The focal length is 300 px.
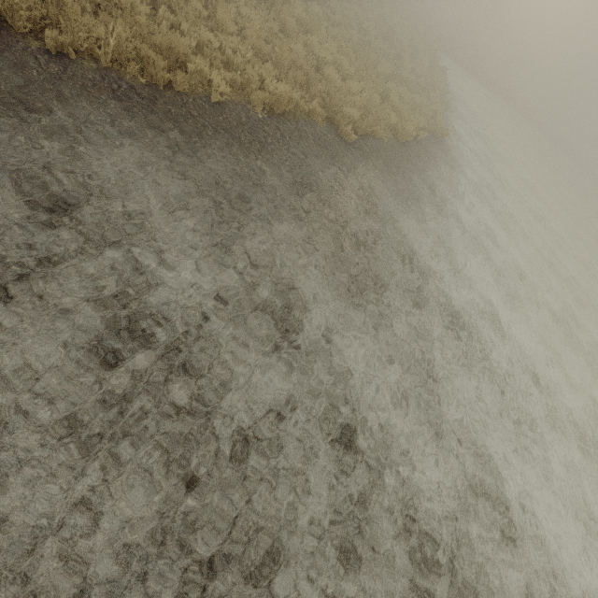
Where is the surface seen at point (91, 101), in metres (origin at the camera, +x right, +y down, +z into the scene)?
(-3.41, -3.24, 4.90)

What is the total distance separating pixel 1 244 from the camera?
340 centimetres

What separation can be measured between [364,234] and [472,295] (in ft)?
13.5

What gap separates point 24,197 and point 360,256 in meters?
5.72

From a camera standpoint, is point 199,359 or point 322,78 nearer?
point 199,359

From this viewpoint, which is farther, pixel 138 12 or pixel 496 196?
pixel 496 196

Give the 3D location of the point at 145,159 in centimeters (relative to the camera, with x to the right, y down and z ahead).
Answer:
(-254, -231, 495)

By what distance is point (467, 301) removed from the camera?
8.54 meters

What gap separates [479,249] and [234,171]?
9.34 meters

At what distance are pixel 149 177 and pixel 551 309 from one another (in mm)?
14742

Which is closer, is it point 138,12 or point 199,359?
point 199,359

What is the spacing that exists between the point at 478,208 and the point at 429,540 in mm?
12943

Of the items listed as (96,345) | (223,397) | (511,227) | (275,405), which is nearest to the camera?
(96,345)

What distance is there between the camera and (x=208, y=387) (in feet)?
12.6

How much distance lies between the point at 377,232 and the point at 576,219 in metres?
29.7

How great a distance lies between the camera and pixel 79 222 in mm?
3943

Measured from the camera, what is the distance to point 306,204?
262 inches

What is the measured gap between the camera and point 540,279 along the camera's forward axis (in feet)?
43.1

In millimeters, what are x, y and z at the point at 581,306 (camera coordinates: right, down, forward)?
(13781, 342, 14578)

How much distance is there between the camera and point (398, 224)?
8.48m

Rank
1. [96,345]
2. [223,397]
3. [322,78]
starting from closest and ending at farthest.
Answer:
[96,345]
[223,397]
[322,78]

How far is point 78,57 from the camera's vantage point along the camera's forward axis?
204 inches

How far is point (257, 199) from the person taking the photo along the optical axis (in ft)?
19.4
